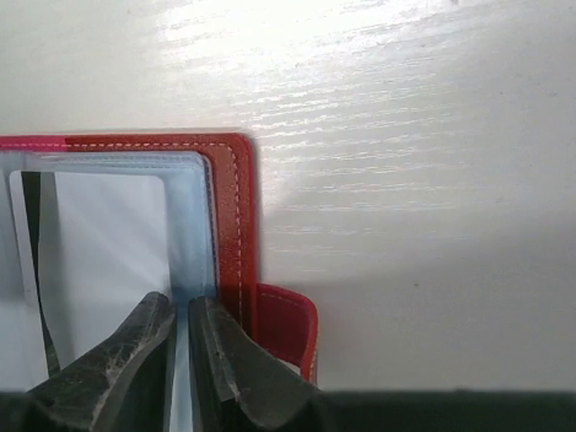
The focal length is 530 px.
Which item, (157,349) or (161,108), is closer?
(157,349)

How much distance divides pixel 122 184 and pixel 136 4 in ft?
0.161

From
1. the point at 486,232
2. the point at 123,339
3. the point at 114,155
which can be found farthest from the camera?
the point at 114,155

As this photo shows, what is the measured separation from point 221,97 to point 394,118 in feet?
0.142

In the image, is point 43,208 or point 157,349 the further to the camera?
point 43,208

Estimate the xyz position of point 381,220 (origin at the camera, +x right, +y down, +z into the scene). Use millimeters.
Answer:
(22, 1, 134)

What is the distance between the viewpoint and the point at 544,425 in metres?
0.035

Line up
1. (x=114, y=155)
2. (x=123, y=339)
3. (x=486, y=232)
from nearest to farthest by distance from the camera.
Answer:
(x=123, y=339), (x=486, y=232), (x=114, y=155)

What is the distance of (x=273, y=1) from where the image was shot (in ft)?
0.420

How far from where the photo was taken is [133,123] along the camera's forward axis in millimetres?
148

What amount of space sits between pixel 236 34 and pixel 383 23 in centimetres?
3.5

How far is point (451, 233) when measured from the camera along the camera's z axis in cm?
13.0

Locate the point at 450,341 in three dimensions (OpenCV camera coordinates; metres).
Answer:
(0.039, 0.031, 0.137)

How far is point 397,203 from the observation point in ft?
0.432

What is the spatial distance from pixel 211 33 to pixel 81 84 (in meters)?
0.045

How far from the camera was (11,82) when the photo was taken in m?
0.159

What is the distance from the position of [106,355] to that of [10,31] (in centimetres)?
11.7

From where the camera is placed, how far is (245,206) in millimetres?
141

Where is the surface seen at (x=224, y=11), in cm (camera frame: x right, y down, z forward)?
(-1.6, -5.0, 13.2)

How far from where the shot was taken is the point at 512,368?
13.4 cm

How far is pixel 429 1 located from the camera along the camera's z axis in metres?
0.119

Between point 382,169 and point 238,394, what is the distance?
0.073m

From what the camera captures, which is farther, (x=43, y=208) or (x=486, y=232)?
(x=43, y=208)
